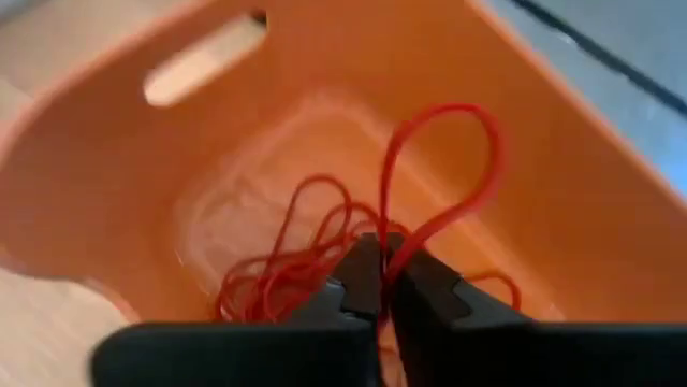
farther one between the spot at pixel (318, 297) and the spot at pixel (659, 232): The spot at pixel (659, 232).
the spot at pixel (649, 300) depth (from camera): 12 cm.
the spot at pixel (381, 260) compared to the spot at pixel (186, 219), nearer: The spot at pixel (381, 260).
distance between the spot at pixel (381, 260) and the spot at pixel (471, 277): 10 cm.
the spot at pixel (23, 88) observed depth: 16 cm.
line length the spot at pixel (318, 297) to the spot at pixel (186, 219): 11 cm.
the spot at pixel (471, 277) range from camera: 17 cm.
